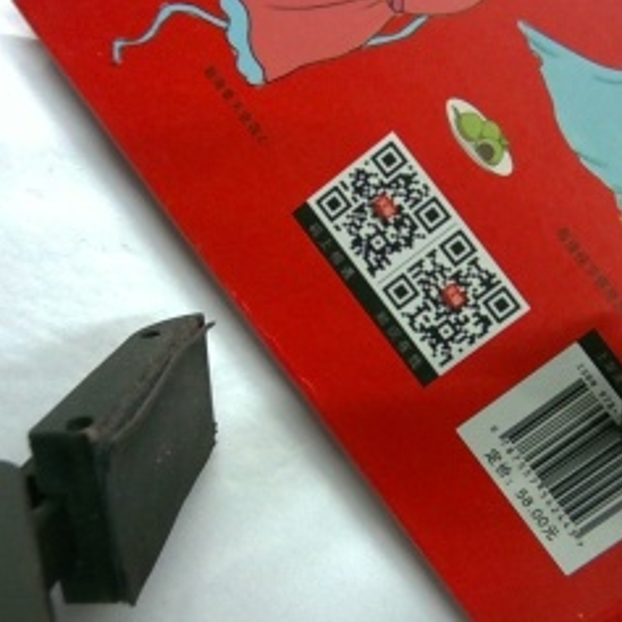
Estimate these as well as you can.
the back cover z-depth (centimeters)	10
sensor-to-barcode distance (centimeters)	10
